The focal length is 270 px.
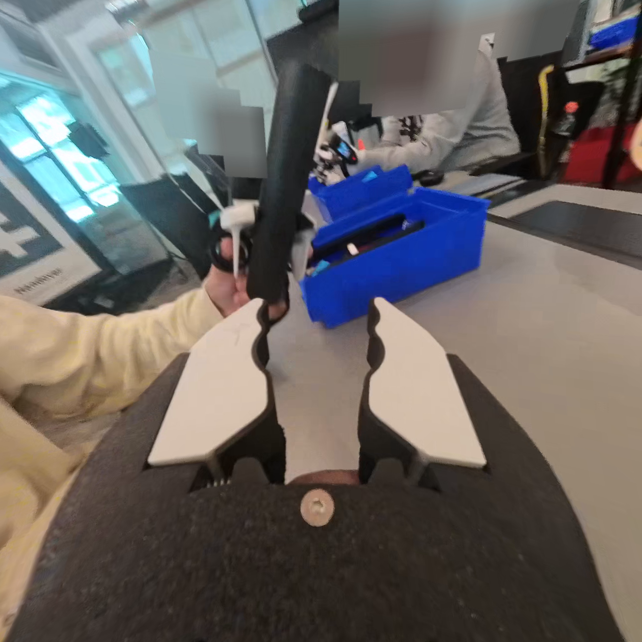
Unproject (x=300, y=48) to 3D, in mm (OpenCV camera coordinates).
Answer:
(-217, -2920, 2884)

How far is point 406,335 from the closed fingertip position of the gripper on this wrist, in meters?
0.056

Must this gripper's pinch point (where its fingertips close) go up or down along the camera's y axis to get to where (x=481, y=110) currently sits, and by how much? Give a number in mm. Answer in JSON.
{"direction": "up", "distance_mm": 765}

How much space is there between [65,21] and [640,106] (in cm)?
592.2

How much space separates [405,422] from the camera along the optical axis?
0.069 metres

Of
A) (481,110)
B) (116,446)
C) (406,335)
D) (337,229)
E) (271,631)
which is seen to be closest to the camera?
(271,631)

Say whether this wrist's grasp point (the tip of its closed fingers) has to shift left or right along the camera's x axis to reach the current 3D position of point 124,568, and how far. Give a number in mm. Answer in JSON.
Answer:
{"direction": "left", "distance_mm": 30}

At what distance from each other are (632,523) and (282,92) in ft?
1.162

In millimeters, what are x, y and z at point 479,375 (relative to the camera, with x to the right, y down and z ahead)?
(168, 57, 285)

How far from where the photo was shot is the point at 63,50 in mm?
3382

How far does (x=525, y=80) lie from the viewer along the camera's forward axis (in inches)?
38.81

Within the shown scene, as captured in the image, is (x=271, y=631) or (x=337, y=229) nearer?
(x=271, y=631)

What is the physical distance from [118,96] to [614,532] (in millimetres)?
5814

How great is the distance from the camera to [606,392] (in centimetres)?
23.1

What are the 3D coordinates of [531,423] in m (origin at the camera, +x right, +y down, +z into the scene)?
(0.181, 0.088, 0.232)

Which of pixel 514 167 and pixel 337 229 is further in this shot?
pixel 514 167

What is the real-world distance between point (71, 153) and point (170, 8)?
7.668ft

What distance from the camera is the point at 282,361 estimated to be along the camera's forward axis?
16.47 inches

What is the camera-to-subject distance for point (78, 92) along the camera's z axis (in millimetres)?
3583

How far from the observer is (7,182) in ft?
1.611

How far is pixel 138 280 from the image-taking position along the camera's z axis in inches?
153.27

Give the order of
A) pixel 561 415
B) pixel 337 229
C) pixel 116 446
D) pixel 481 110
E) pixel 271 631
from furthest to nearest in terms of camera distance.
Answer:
1. pixel 481 110
2. pixel 337 229
3. pixel 561 415
4. pixel 116 446
5. pixel 271 631

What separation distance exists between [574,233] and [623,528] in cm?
41.9

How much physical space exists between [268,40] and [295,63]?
12.712ft

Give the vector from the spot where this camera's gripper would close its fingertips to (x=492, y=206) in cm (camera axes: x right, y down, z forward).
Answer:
(37.6, -24.0, 44.6)

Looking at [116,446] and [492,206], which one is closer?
[116,446]

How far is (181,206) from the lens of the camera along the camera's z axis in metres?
1.292
